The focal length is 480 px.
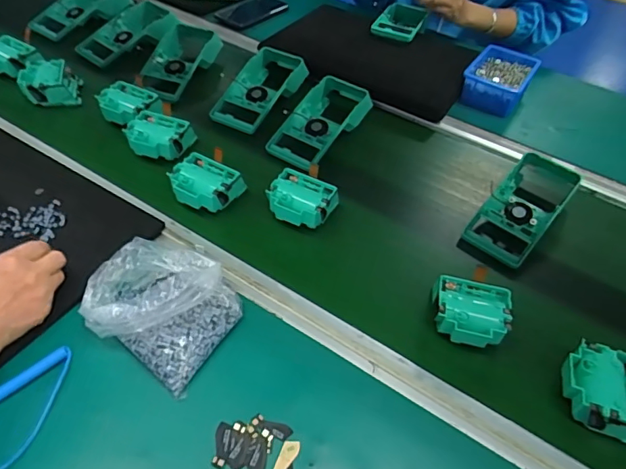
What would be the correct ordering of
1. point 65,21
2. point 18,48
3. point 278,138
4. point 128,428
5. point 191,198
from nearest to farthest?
point 128,428, point 191,198, point 278,138, point 18,48, point 65,21

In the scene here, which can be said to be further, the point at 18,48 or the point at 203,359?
the point at 18,48

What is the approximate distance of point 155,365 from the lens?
0.444m

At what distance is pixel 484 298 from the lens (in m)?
0.508

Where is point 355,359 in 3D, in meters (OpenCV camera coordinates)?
(0.042, 0.124, 0.479)

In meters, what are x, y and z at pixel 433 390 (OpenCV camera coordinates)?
(0.117, 0.151, 0.468)

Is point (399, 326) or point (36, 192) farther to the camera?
point (36, 192)

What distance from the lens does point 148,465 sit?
401 millimetres

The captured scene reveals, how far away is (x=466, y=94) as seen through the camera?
0.819 m

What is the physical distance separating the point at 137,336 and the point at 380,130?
20.16 inches

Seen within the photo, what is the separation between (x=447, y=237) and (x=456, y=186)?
0.120 meters

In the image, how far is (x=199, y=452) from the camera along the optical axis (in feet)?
1.338

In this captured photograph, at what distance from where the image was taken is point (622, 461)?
447 mm

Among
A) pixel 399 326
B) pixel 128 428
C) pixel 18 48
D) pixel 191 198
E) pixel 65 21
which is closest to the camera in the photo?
pixel 128 428

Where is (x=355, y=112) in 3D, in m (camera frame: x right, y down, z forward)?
(0.065, -0.185, 0.732)

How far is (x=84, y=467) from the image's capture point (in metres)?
0.398

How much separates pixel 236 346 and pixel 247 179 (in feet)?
0.855

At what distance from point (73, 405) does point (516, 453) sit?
396 millimetres

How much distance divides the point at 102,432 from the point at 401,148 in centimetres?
57.5

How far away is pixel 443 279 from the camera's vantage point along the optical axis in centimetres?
51.6

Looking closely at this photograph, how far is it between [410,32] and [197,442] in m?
0.788

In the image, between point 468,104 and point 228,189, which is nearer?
point 228,189

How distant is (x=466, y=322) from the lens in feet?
1.581
